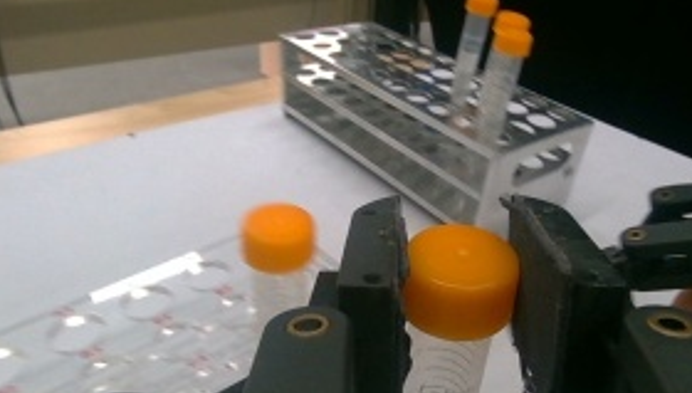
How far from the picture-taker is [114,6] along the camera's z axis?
1.52m

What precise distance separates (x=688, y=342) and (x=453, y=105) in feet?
1.02

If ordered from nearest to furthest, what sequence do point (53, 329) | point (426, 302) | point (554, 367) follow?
1. point (554, 367)
2. point (426, 302)
3. point (53, 329)

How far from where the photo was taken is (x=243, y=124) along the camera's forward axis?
0.48 m

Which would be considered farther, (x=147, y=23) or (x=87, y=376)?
(x=147, y=23)

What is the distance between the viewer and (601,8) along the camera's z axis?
1.09 metres

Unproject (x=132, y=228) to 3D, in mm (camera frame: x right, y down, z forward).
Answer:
(-134, 21, 352)

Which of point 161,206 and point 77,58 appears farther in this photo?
point 77,58

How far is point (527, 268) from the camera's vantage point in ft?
0.31

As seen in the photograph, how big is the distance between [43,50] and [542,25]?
1245 mm

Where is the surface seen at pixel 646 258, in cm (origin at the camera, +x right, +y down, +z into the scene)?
(9.1, 1.8, 15.3)

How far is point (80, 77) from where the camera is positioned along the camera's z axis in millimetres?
2388

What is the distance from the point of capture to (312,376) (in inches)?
2.39

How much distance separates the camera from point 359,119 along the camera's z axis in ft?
1.34

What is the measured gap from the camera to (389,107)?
0.41 meters

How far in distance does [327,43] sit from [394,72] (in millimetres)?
78

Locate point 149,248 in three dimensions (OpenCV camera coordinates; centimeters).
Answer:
(-11.8, 3.2, 33.6)

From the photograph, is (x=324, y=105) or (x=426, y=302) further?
(x=324, y=105)

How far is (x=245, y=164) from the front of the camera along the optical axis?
1.402ft

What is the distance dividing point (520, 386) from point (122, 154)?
0.33m

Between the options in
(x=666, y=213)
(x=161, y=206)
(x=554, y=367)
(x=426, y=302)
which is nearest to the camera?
(x=554, y=367)

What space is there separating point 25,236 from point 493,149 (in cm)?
28.5

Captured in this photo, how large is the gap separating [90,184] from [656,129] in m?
1.04
